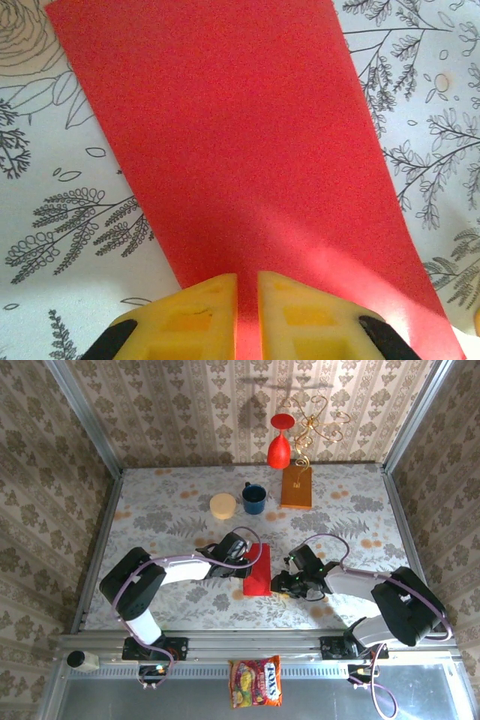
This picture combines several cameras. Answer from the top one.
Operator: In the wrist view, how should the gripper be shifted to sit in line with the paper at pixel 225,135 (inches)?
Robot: left: 0.3, up: 1.6
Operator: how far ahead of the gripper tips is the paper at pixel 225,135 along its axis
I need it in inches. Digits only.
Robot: 1.2
